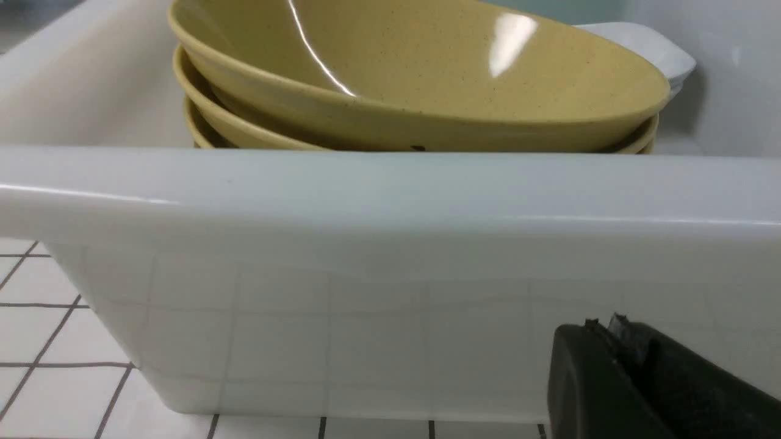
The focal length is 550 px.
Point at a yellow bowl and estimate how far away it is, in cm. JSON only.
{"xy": [399, 75], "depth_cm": 33.4}
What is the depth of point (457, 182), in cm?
13.9
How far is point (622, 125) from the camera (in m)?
0.196
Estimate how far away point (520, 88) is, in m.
0.318
